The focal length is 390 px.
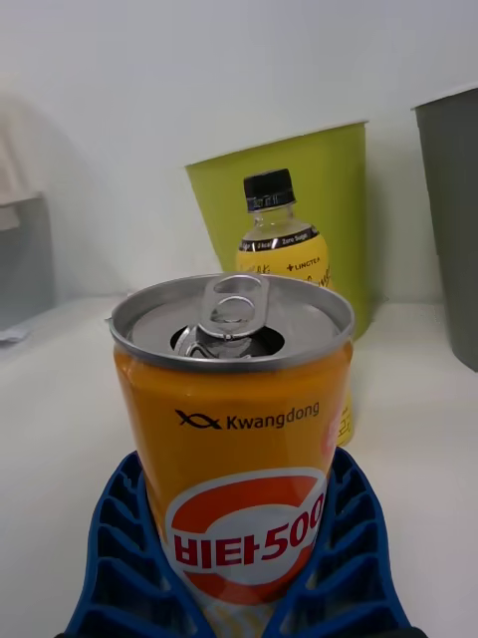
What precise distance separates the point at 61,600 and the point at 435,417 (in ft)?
0.955

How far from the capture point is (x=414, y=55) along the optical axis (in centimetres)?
40.2

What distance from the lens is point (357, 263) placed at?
42.4cm

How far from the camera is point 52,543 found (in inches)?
10.89

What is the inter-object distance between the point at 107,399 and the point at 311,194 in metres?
0.320

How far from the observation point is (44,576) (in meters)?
0.253

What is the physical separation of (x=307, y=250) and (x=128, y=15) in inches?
21.37

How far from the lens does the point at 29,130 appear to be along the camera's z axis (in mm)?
782

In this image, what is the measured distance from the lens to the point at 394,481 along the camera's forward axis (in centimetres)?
26.1

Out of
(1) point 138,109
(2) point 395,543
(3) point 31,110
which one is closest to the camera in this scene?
(2) point 395,543

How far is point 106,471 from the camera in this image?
13.31 inches

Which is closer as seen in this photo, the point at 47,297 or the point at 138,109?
the point at 138,109

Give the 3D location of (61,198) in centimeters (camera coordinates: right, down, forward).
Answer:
(-37.7, -25.8, 82.8)

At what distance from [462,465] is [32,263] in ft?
3.365

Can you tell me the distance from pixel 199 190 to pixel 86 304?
0.576 m

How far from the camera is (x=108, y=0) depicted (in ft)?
1.847

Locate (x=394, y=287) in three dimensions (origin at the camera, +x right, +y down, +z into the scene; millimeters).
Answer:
(210, -43, 520)

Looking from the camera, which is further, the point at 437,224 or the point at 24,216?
the point at 24,216

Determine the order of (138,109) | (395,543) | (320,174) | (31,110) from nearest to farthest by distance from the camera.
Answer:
(395,543) → (320,174) → (138,109) → (31,110)

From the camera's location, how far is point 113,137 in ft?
2.227

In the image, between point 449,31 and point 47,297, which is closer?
point 449,31

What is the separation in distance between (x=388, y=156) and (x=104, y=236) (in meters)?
0.578

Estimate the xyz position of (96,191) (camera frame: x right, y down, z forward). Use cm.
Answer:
(-27.9, -25.2, 76.5)
